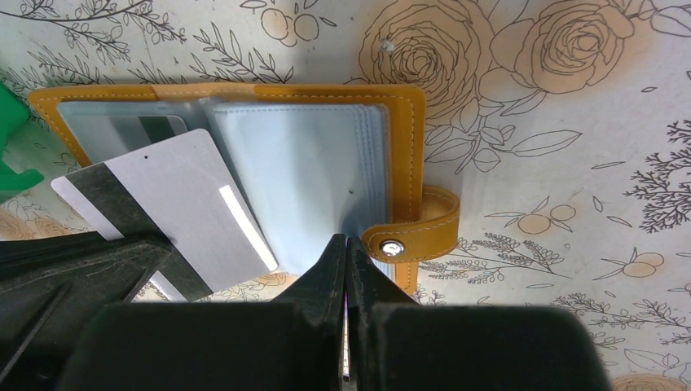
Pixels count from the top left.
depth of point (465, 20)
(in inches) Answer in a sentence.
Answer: It's roughly 4 in from the lens.
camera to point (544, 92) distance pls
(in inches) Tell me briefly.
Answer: Depth: 4 in.
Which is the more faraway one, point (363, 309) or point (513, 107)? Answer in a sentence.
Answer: I think point (513, 107).
